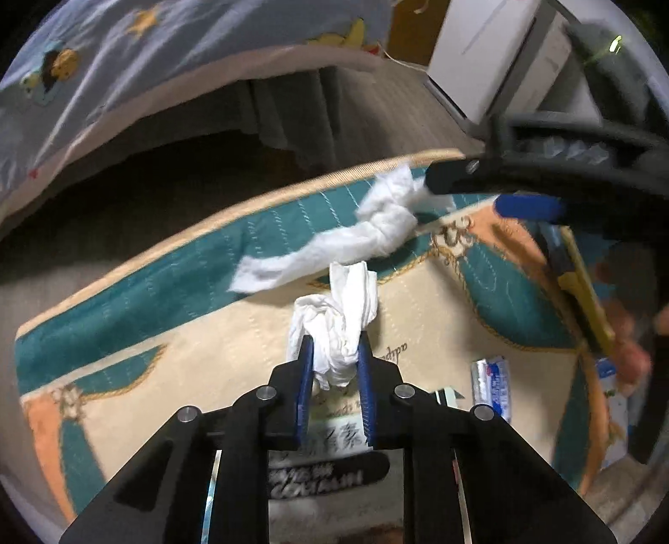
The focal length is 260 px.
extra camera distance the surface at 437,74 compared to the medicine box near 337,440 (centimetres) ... 60.4
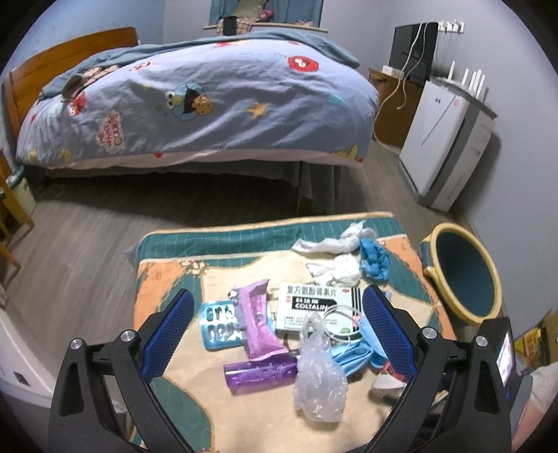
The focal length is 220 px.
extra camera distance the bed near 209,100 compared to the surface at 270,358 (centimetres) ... 23.0
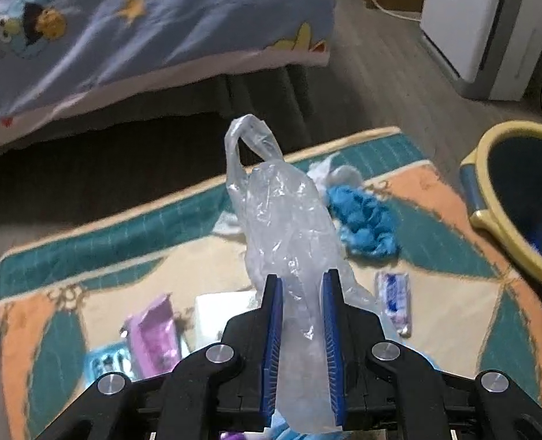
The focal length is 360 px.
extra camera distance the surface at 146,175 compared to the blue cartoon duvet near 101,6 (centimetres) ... 30.9
